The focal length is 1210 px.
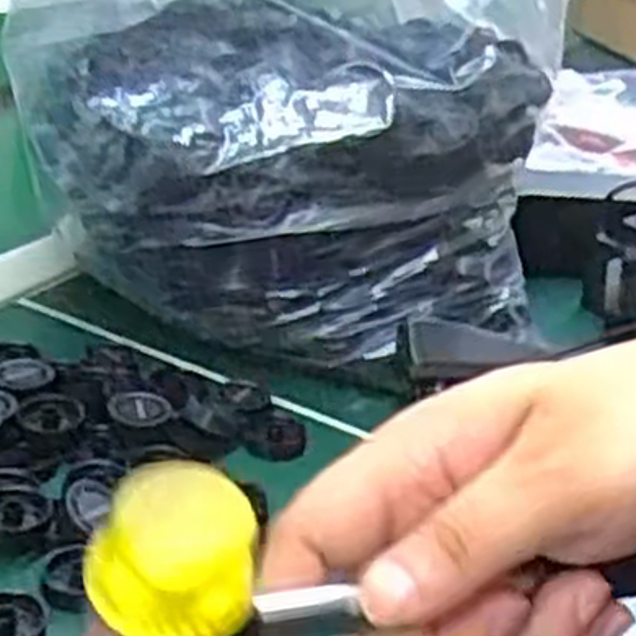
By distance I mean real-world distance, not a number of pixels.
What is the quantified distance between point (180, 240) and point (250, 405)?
77 millimetres

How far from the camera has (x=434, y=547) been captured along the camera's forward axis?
11.54 inches

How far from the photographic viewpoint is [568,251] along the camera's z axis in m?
0.700

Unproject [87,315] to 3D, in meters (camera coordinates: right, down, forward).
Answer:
(-0.112, -0.001, 0.593)

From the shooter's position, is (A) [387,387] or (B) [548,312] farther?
(B) [548,312]

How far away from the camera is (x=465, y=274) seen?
55.7cm

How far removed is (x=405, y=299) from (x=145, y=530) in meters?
0.305

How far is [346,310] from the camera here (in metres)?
0.544

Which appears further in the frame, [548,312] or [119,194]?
[548,312]

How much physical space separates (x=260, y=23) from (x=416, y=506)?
35.1 centimetres

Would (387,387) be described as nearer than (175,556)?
No

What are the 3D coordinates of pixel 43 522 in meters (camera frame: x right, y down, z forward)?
(-0.095, 0.071, 0.431)

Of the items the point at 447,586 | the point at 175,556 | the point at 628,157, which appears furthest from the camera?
the point at 628,157

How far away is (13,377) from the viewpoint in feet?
1.659

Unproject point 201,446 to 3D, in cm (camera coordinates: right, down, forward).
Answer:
(-4.7, 5.2, 49.9)

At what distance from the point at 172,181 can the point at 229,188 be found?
25mm

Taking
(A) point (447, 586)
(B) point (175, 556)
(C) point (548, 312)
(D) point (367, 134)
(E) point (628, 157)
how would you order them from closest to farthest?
(B) point (175, 556) < (A) point (447, 586) < (D) point (367, 134) < (C) point (548, 312) < (E) point (628, 157)

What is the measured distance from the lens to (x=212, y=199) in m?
0.507

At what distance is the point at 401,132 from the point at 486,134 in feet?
0.140

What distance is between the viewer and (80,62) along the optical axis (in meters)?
0.567

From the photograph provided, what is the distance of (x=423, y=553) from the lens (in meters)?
0.293

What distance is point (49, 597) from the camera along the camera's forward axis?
0.406m

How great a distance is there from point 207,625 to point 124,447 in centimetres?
23.3
